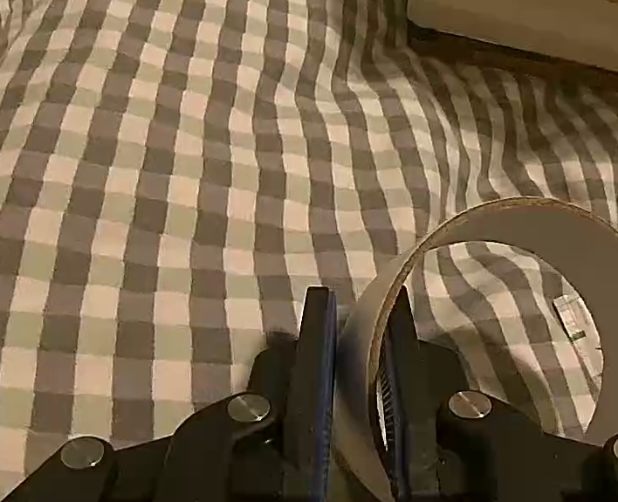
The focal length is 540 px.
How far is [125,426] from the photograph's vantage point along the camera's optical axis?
0.365 feet

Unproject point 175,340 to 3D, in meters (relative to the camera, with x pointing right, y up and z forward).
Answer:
(-0.033, -0.022, 0.128)

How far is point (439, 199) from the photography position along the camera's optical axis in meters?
0.20

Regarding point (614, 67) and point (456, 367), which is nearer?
point (456, 367)

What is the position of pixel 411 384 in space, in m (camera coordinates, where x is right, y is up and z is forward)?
(0.017, -0.023, 0.088)

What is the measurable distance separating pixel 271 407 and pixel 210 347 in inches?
1.89

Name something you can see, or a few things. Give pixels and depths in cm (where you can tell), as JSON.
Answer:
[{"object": "tape roll", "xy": [545, 259]}, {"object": "checked bedcover", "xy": [163, 111], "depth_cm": 17.0}]

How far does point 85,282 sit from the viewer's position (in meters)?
0.13

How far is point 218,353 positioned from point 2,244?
0.06 metres

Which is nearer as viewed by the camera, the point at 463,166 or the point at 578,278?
the point at 578,278

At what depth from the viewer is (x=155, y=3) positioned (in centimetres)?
19.2

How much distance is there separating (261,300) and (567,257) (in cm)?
8.7

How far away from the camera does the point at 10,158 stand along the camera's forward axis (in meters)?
0.14

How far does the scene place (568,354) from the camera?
0.17 meters

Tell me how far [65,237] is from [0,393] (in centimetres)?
4.6

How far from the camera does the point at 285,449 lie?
0.08m

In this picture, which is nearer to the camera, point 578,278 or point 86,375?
point 86,375

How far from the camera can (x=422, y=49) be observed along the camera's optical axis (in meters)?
0.27
